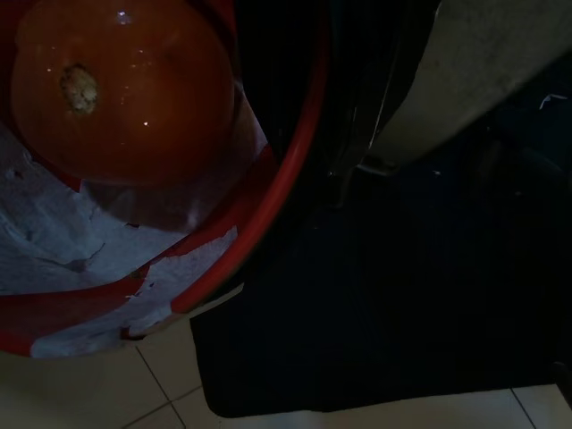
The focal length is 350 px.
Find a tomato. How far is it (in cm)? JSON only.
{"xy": [121, 88], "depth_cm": 9.0}
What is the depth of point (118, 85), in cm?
9.0
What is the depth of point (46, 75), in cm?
9.0
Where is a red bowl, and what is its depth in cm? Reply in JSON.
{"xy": [134, 268], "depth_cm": 12.6}
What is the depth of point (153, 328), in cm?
7.3
